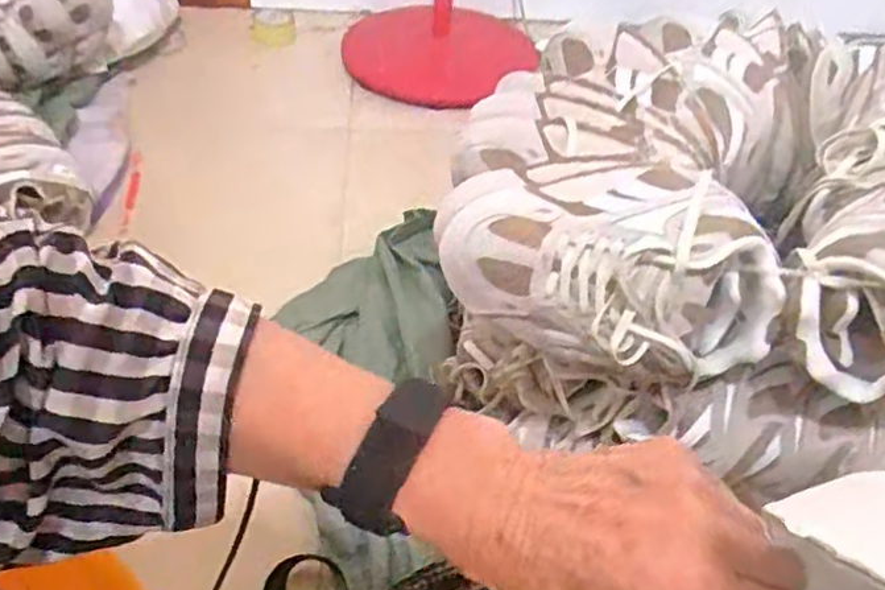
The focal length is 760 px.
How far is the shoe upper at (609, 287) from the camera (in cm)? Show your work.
Endpoints: (446, 279), (781, 274)
Actual size ≈ 27.2 cm
Size in pixels = sqrt((781 - 446)^2 + (279 - 274)^2) = 335 px
Depth = focal length * actual size / size in pixels = 760 * 27.2 / 335 = 61.7 cm
